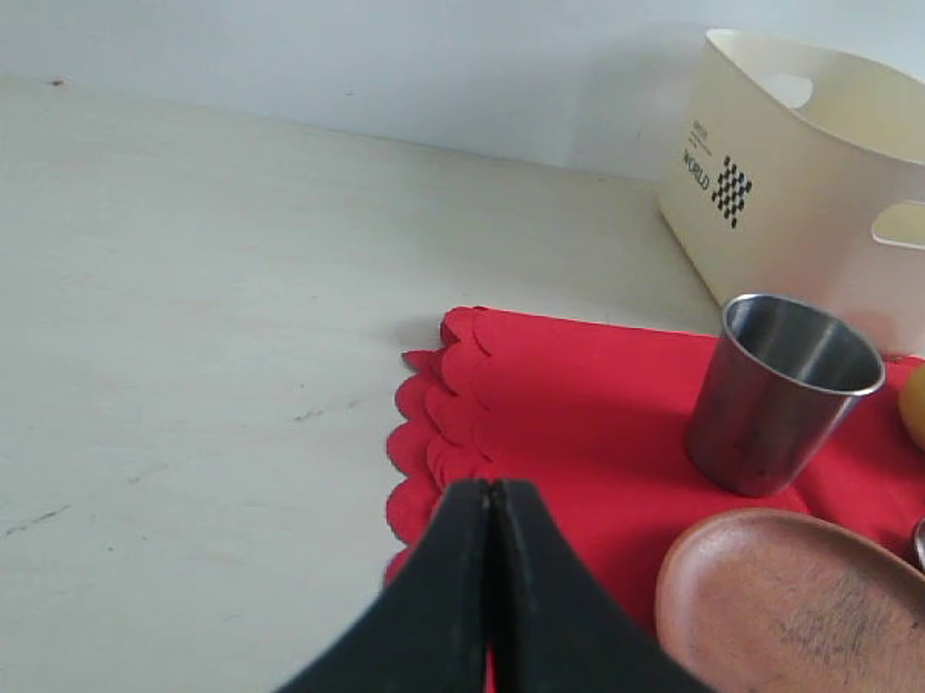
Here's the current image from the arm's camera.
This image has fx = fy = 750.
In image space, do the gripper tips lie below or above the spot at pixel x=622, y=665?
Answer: above
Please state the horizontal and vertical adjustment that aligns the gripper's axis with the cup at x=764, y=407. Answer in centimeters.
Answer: right by 12.1 cm, down by 7.7 cm
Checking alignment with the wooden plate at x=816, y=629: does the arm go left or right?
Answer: right
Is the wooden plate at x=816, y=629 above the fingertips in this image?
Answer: no
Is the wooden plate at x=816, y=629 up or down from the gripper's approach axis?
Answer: down
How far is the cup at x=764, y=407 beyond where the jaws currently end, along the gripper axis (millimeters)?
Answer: ~203 mm
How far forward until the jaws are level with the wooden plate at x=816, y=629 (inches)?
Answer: ~5.7 in
